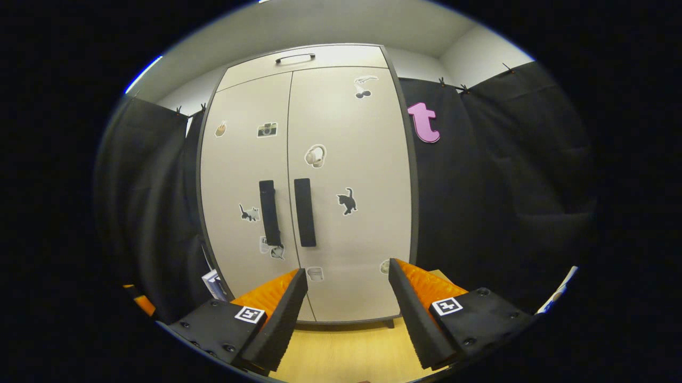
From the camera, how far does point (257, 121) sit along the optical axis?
33.4 cm

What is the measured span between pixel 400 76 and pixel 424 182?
0.817m

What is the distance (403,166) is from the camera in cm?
34.9

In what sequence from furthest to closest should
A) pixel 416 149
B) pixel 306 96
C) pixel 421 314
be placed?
pixel 416 149 > pixel 306 96 > pixel 421 314

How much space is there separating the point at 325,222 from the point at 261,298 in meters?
0.271

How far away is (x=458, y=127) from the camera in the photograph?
31.68 inches

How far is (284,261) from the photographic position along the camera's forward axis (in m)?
0.360

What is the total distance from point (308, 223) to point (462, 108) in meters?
1.233

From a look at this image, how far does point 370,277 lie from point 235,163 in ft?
1.486

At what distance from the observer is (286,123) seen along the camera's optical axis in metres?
0.338

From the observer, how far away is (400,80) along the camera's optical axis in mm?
817

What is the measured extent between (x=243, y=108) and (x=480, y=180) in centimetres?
123.3

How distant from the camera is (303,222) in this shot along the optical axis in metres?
0.319

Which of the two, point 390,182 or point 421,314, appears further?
point 390,182

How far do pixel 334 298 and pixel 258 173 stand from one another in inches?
15.80

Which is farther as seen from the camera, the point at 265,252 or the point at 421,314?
the point at 265,252

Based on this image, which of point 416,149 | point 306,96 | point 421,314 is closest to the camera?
point 421,314

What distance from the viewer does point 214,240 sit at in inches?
13.77

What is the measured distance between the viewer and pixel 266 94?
1.077ft

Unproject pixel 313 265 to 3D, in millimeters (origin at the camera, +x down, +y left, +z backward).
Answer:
(186, 66, -364)

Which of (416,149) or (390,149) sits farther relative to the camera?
(416,149)

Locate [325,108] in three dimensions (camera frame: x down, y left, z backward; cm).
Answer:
(-22.3, 3.7, -33.9)

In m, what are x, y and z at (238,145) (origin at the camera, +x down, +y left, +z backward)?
(-0.135, 0.245, -0.336)
